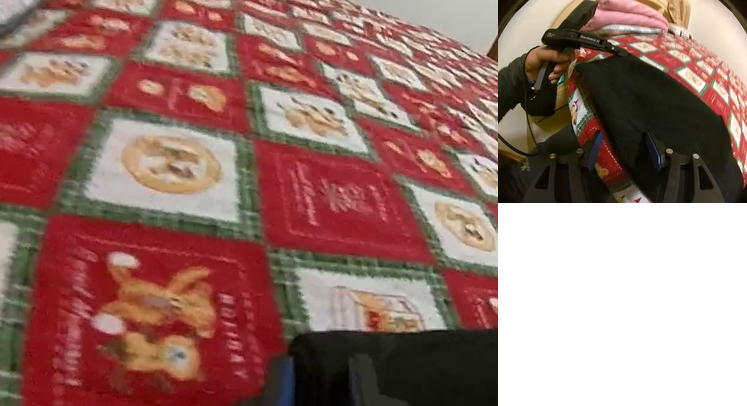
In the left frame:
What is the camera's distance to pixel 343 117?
31.9 cm

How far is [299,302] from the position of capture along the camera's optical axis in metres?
0.163

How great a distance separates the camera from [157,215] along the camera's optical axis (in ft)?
0.586

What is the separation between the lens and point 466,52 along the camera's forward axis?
1.353 metres

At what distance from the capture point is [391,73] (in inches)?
20.76

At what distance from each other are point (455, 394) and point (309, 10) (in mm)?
819

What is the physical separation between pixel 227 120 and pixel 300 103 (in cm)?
8.2

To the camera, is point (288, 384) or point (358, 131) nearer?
point (288, 384)

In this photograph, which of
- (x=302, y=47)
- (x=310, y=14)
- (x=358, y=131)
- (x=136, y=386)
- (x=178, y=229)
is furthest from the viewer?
(x=310, y=14)

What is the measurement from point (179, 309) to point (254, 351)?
0.032 meters

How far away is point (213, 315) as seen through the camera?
0.147 metres

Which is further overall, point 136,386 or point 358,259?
point 358,259

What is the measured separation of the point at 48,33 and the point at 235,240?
31.0 cm

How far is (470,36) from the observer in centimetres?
228.7

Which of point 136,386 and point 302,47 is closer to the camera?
point 136,386

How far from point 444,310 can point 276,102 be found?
197 mm

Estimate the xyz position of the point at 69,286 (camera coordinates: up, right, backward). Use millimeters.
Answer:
(-28, -68, -139)

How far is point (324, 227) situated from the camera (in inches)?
8.09

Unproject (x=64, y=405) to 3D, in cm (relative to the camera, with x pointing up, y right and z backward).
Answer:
(-5.9, -6.0, -10.6)

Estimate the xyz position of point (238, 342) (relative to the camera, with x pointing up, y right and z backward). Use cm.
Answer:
(-5.0, -0.4, -14.1)

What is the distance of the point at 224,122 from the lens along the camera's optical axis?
0.260 metres

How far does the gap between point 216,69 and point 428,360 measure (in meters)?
0.285

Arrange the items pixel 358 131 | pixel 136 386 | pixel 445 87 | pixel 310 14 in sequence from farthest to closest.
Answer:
1. pixel 310 14
2. pixel 445 87
3. pixel 358 131
4. pixel 136 386
